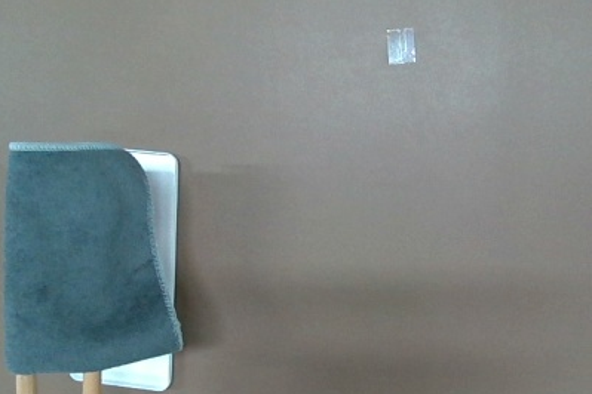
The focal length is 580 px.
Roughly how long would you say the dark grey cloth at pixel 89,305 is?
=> 181 mm
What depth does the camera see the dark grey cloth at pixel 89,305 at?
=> 459 mm
